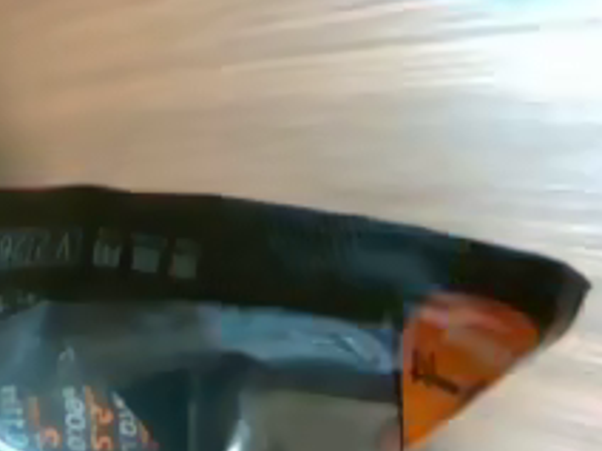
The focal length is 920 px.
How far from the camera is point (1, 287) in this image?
0.081 m

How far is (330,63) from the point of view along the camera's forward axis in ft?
0.826

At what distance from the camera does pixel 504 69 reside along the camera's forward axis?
8.29 inches

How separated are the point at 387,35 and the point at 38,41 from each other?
198mm

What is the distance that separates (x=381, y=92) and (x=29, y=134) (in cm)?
21.3

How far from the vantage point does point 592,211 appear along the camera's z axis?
0.201 m

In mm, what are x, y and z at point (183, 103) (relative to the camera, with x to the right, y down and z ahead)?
(-40, -41, 306)

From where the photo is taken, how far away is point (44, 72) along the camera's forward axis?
0.380 metres

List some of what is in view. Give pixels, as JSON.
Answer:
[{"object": "foil packet", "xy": [163, 355]}]

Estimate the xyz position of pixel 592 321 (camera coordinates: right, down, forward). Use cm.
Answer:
(6.1, 2.0, 20.5)

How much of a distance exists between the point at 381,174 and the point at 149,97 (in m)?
0.113

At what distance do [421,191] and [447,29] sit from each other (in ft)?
0.134

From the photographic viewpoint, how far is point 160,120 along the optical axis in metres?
0.318

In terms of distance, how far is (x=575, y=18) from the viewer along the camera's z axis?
195 millimetres

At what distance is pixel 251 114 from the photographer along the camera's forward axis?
0.280m
